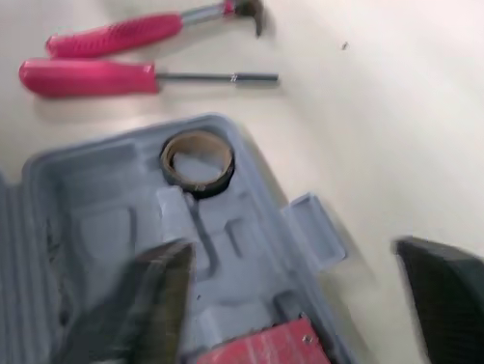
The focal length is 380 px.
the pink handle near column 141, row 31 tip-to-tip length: 96 mm
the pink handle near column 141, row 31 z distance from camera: 271 mm
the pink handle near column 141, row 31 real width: 19 mm
